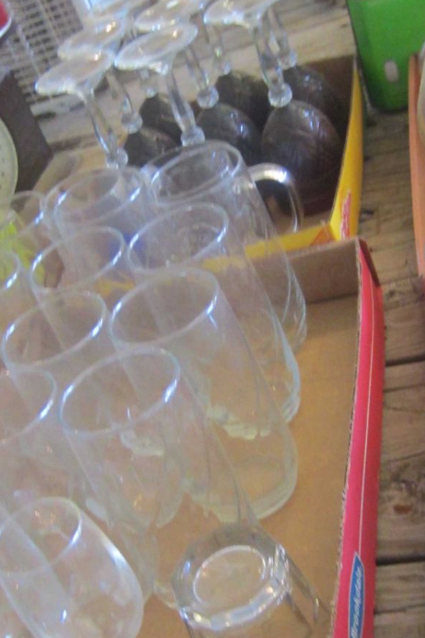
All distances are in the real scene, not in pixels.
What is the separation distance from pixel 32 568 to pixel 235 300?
1.09ft

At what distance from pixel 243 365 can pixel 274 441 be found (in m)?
0.07

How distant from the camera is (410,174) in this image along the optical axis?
1.06 meters

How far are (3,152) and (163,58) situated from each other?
0.30 m

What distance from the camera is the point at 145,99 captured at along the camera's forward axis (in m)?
1.22

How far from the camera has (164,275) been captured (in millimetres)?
742

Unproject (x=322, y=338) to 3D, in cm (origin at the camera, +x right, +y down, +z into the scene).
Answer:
(11, 2, 89)

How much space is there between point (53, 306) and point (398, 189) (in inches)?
18.5

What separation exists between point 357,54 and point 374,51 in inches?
2.7

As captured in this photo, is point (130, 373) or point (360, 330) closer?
point (130, 373)

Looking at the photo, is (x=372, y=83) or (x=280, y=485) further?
(x=372, y=83)

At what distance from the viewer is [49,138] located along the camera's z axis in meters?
1.51

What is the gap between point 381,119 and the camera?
1217mm

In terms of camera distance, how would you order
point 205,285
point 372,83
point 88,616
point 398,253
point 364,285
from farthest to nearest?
1. point 372,83
2. point 398,253
3. point 364,285
4. point 205,285
5. point 88,616

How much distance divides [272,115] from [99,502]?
554 mm

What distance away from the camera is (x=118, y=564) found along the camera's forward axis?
0.59 m

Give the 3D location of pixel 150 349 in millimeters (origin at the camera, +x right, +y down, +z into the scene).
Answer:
(-44, 22, 659)

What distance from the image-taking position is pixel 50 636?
0.58 metres

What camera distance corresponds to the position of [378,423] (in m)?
0.77

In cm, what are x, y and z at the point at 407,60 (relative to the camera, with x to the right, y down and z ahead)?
(23, -30, 113)

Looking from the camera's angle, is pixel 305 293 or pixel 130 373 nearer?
pixel 130 373

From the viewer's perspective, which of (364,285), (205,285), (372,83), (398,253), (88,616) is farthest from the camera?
(372,83)

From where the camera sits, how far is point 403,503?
0.70 metres
